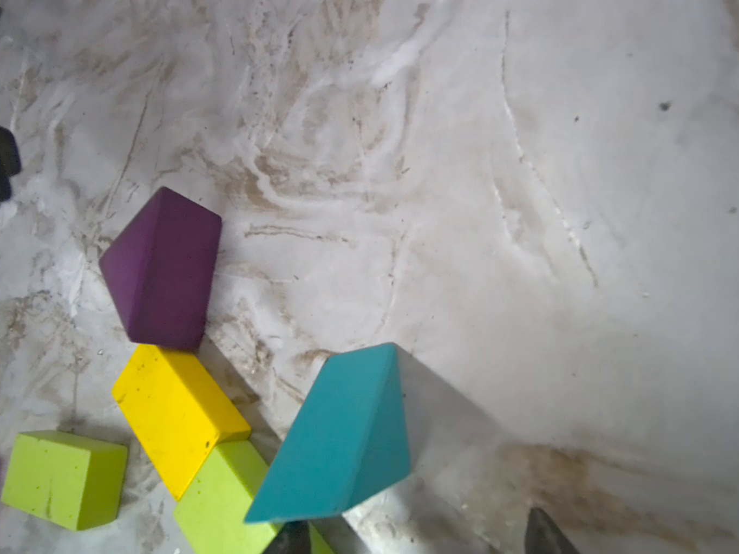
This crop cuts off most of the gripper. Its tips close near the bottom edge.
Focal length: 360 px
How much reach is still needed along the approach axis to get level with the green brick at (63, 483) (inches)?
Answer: about 2 inches
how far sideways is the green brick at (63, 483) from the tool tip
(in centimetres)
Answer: left by 15 centimetres
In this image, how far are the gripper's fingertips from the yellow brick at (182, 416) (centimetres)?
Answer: about 10 centimetres
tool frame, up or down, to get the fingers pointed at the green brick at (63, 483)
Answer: down
